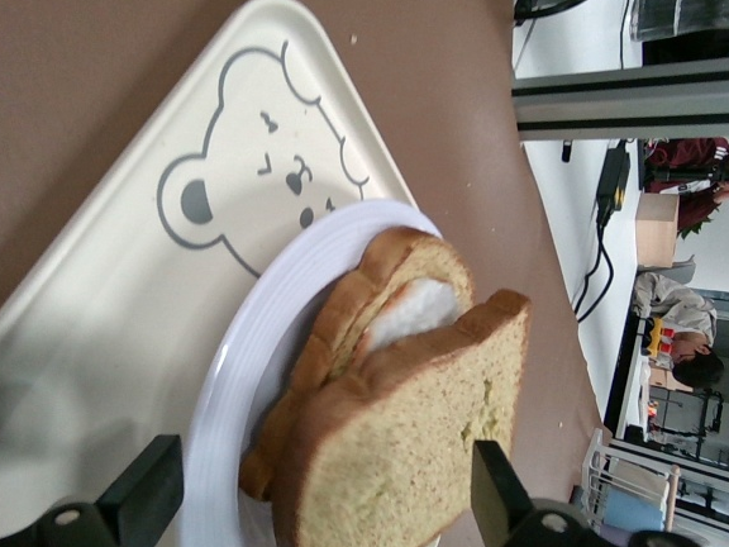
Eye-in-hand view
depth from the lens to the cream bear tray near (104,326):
162 mm
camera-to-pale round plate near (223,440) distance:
169 mm
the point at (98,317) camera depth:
160 mm
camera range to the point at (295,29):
212 mm
